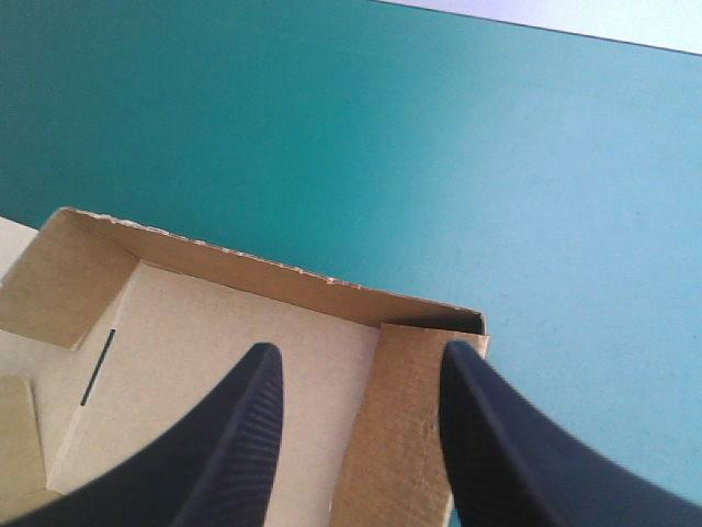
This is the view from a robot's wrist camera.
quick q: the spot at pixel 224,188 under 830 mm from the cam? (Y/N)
Y
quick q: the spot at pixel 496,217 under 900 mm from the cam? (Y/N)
Y
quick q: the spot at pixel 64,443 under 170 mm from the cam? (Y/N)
N
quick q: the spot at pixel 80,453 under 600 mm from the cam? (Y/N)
Y
